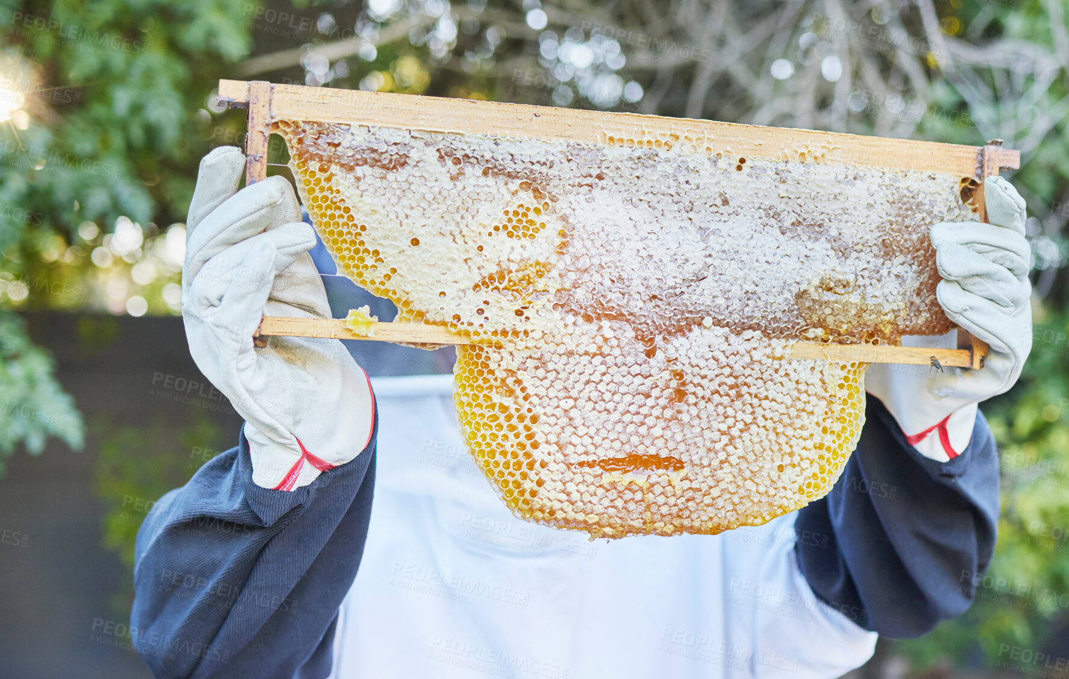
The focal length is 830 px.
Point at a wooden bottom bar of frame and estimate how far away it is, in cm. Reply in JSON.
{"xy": [457, 338], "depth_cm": 48.5}
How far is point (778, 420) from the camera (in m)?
0.518
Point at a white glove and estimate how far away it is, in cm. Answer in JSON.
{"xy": [230, 307], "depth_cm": 44.8}
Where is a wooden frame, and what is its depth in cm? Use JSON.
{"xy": [604, 132], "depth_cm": 49.6}
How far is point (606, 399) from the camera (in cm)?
49.8
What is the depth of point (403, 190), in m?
0.481
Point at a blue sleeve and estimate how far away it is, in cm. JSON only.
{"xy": [901, 529], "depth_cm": 60.1}
